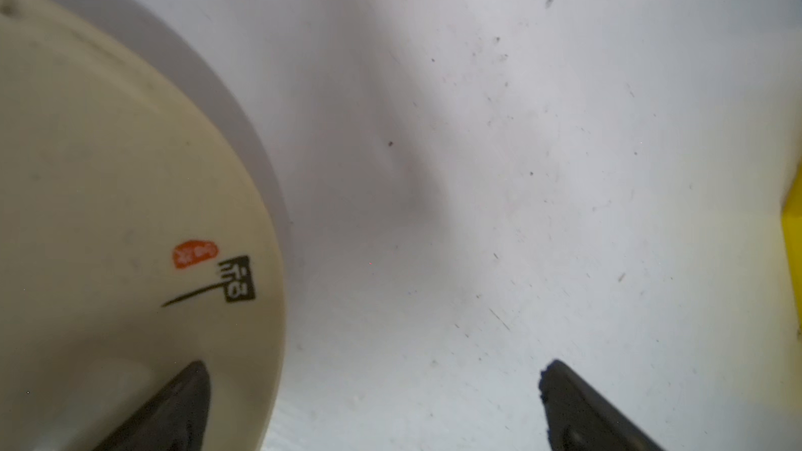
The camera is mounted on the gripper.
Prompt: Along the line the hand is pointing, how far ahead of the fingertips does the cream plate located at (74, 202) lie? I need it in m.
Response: 0.010 m

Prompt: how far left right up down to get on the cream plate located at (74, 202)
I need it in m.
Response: left 0.070 m; up 0.048 m

